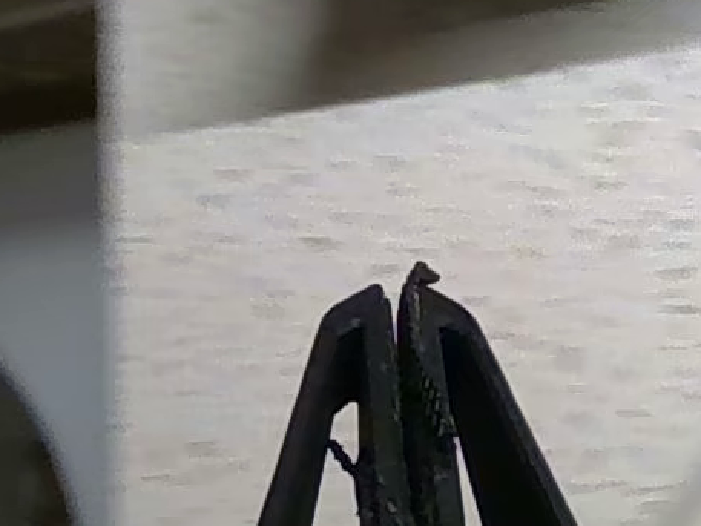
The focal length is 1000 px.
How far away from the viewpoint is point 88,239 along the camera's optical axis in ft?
1.772

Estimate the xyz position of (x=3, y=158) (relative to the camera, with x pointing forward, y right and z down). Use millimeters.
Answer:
(571, -197, -58)

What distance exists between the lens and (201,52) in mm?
233

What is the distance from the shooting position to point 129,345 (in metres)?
0.229

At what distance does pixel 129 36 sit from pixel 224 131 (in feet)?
0.119

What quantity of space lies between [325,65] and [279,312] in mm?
54

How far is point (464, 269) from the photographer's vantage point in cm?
20.5

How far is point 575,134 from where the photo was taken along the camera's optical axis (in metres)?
0.201

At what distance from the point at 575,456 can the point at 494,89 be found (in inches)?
2.96

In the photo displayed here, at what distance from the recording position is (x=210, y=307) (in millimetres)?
223

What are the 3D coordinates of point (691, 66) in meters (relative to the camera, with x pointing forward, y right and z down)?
(0.196, 0.064, -0.036)

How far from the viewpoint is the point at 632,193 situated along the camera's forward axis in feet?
0.641

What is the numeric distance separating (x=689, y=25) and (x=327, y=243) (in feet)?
0.270

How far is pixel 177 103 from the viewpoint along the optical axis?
234 mm

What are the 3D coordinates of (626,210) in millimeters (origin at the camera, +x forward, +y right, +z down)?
(195, 53, -9)

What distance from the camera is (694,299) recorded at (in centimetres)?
18.8
